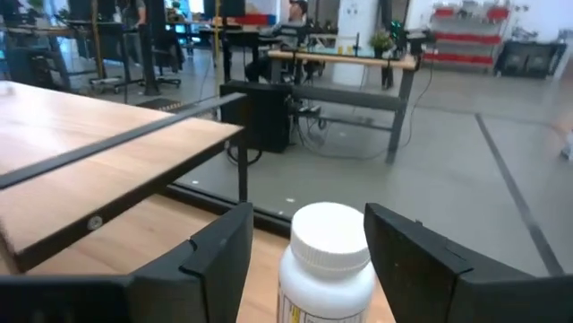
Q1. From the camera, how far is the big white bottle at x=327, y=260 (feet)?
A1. 0.5

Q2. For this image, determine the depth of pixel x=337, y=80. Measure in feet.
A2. 16.4

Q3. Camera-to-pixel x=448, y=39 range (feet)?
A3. 16.5

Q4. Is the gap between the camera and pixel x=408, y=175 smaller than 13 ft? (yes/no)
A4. yes

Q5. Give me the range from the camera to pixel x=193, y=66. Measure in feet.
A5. 19.1

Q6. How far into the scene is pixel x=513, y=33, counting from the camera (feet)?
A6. 16.2

